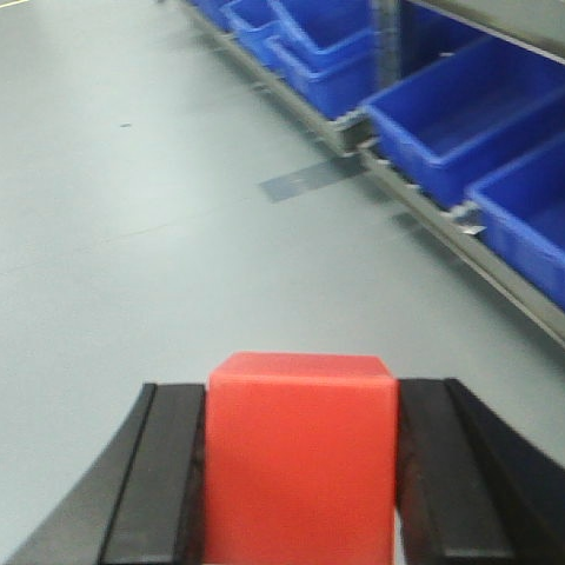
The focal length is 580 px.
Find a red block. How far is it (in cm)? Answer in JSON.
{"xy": [299, 460], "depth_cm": 10.6}
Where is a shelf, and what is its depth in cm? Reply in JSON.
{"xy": [511, 291], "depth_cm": 119.0}
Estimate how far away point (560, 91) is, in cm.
123.8
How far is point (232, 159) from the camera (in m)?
1.995
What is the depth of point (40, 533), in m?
0.084
